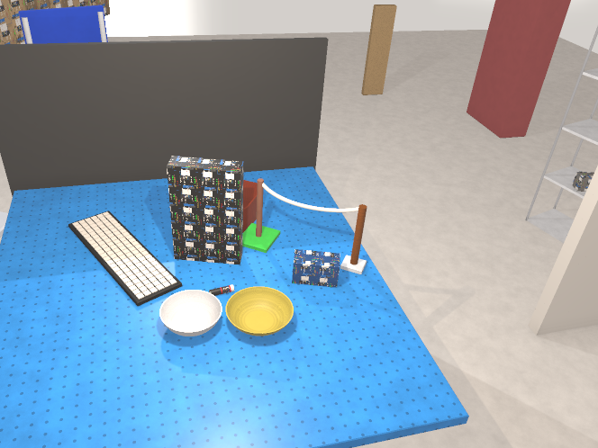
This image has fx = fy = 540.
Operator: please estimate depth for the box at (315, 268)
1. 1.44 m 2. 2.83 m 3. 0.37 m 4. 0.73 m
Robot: 1. 1.44 m
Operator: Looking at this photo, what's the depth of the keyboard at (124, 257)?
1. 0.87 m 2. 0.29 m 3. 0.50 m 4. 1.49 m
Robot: 4. 1.49 m
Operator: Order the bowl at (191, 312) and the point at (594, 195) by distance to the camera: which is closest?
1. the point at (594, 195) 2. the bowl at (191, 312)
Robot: 2. the bowl at (191, 312)
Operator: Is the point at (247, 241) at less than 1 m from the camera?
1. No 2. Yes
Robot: 1. No
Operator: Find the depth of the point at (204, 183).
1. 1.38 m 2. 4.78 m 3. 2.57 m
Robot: 1. 1.38 m
